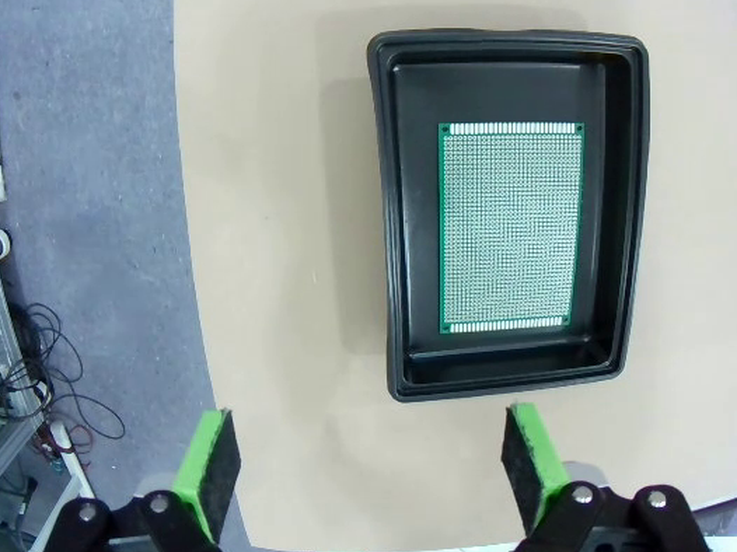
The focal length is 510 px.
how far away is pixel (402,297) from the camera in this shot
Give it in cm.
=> That's 26.0 cm.
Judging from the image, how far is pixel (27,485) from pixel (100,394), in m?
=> Roughly 0.711 m.
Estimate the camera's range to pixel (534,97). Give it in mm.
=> Looks like 241 mm.
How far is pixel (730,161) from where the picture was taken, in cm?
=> Looks like 25.3 cm.
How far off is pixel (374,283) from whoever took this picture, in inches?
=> About 11.1 in from the camera.
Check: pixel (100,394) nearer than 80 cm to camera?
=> Nope.
